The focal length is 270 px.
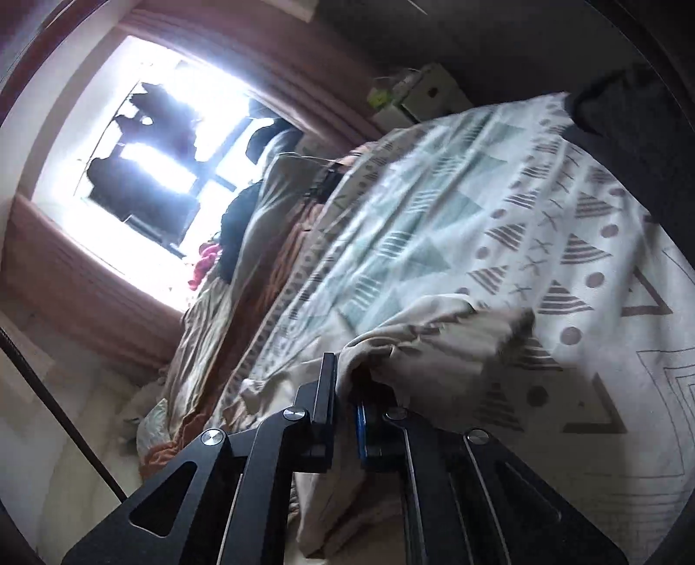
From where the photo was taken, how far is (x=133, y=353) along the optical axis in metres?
1.257

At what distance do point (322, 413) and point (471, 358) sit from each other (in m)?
0.069

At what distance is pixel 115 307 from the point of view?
1.202m

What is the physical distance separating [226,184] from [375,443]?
7.387ft

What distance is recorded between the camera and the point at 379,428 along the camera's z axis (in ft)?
0.257

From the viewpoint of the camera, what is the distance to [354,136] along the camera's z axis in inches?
50.89

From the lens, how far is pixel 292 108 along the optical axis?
46.26 inches

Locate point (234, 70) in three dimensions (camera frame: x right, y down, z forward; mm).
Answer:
(-589, -1163, 1017)

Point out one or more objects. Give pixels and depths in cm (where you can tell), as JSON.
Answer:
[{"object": "beige sleeve", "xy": [435, 348]}, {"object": "bedspread", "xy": [565, 261], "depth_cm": 15.8}]

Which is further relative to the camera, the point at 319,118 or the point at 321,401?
the point at 319,118

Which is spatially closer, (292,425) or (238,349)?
(292,425)

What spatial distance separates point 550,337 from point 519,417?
0.055 m

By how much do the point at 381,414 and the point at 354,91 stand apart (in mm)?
1629

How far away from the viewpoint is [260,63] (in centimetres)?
104.2

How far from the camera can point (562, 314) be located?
0.467 feet

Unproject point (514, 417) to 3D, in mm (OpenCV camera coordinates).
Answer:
(107, 81, 138)

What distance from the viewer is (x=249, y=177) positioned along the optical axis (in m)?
1.992

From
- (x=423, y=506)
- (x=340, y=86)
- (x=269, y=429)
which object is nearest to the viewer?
(x=423, y=506)
